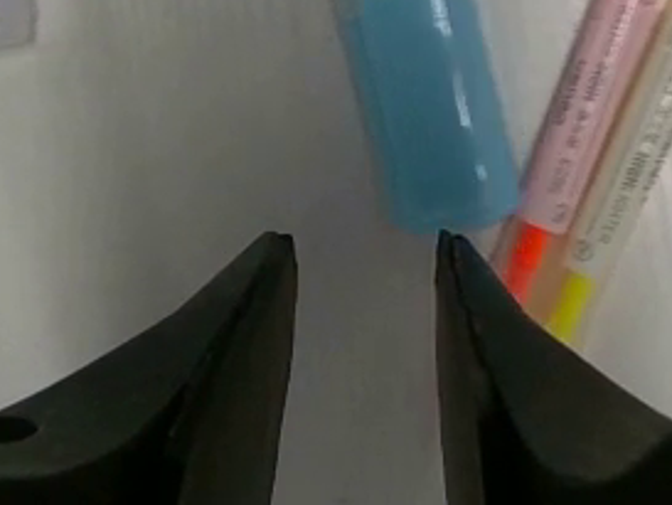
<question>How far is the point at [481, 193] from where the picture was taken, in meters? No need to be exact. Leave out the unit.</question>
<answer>0.16</answer>
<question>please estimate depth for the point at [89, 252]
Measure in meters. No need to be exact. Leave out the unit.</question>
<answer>0.19</answer>
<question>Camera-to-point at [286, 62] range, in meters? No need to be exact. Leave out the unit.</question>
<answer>0.18</answer>
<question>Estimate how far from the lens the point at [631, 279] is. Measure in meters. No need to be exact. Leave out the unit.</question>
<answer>0.17</answer>
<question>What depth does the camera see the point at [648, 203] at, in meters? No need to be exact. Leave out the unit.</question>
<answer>0.17</answer>
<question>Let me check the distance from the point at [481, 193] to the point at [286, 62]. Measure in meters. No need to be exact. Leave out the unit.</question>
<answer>0.04</answer>
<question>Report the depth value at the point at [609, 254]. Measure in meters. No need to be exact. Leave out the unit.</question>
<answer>0.17</answer>
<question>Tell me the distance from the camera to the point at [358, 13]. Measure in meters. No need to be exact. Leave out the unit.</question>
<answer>0.16</answer>
